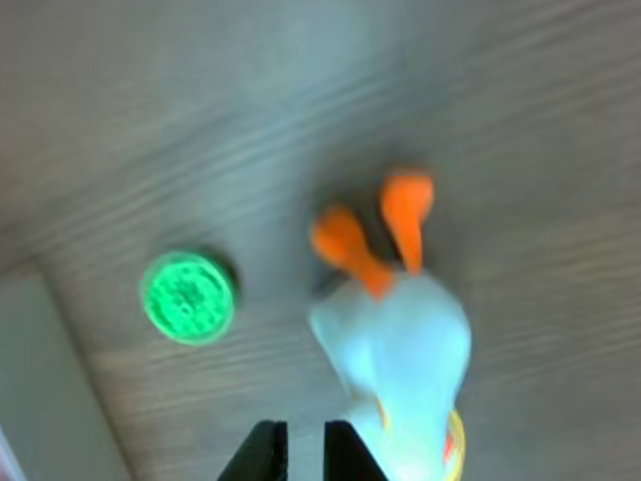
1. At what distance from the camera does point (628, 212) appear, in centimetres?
It's roughly 30.9 centimetres from the lens.
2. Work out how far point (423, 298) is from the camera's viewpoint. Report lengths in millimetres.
That's 264 millimetres.
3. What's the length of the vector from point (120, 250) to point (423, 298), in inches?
Close to 7.2 inches.
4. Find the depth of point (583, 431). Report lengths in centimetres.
Looks like 33.6 centimetres.
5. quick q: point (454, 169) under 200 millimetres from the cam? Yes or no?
no
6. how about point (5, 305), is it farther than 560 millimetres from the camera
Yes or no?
no
